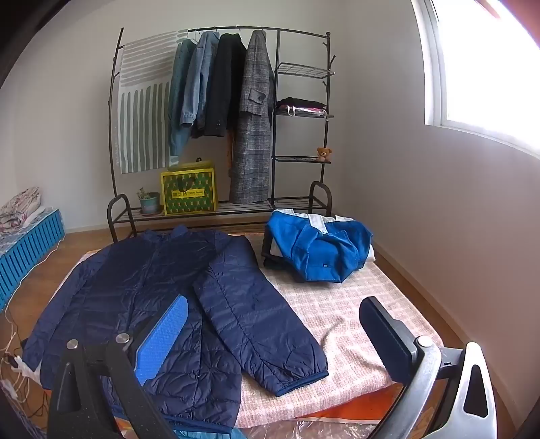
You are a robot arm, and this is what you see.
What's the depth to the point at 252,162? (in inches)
around 42.3in
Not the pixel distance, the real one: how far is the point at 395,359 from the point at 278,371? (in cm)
around 31.6cm
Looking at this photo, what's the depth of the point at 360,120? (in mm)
around 1352mm
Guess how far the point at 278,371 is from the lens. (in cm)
around 31.1cm
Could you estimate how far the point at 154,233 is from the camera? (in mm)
around 745mm
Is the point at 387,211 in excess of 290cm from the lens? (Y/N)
N
